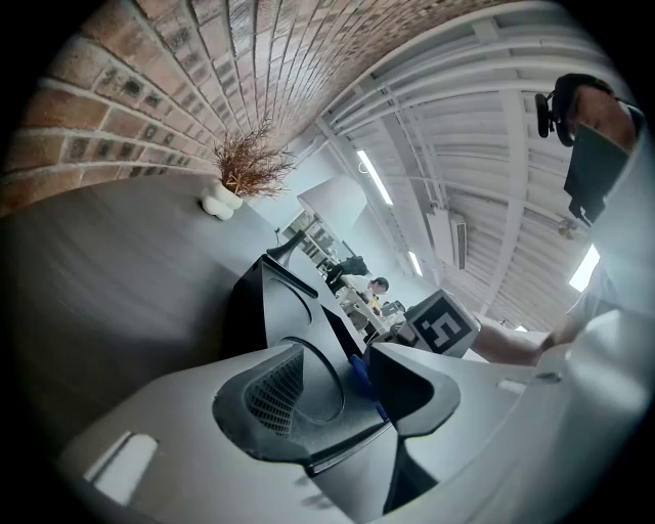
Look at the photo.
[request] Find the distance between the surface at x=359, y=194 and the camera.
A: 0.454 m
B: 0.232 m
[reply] A
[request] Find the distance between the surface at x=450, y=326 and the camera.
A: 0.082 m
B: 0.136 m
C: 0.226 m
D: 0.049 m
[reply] B
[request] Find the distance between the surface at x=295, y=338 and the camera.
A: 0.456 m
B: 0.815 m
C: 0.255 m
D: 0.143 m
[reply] D
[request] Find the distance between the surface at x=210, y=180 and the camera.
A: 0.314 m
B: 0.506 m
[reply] B
